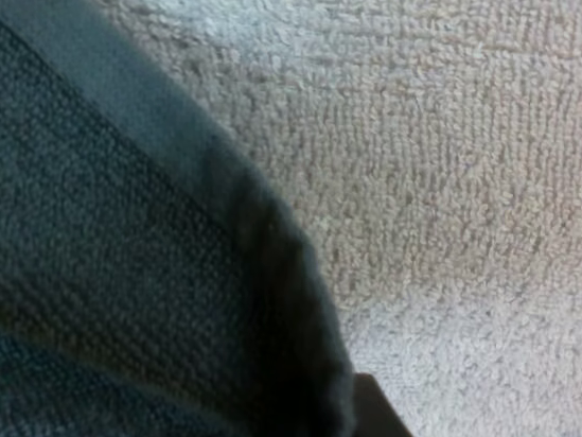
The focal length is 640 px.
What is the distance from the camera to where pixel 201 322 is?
0.138 metres

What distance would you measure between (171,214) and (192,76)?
30mm

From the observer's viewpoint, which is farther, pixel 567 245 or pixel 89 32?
pixel 567 245

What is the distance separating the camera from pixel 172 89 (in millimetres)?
134

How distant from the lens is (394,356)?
0.591 feet

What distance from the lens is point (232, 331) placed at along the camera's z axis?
5.47 inches

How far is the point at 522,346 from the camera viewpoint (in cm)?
18.2

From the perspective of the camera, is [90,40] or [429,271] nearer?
[90,40]

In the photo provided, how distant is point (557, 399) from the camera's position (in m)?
0.193

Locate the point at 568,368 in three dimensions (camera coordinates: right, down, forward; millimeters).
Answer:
(80, 43, 187)

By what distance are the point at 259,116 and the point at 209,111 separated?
11 mm

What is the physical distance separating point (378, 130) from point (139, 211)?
57mm

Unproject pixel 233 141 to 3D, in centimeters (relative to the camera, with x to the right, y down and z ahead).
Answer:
(-1.2, -1.7, 14.0)

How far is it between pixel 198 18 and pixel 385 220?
0.213 feet

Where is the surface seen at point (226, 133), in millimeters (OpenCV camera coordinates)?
(-14, -19, 140)

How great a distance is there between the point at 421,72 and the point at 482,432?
0.113 meters

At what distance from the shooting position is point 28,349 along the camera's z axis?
133 mm

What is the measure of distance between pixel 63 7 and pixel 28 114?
0.022m

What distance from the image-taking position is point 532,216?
0.163 meters

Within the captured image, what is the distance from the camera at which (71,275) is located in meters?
0.135
